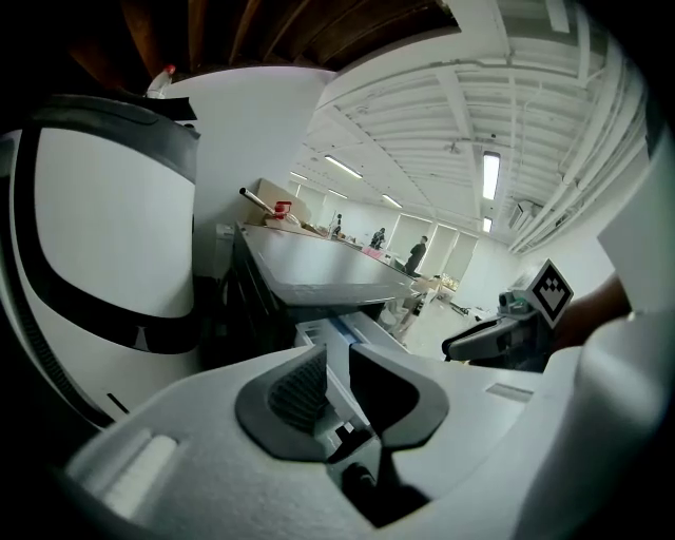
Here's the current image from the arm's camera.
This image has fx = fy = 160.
Pick the farther one: the drawer located at column 332, row 334 or the surface at column 435, row 218. The surface at column 435, row 218 lies farther out.
Pick the farther one: the surface at column 443, row 139 or the surface at column 447, row 225. The surface at column 447, row 225 lies farther out.
Pick the farther one: the surface at column 216, row 158 or the surface at column 273, row 181. The surface at column 273, row 181 lies farther out.
Pick the farther one: the surface at column 431, row 191 or the surface at column 423, row 228. The surface at column 423, row 228 lies farther out.
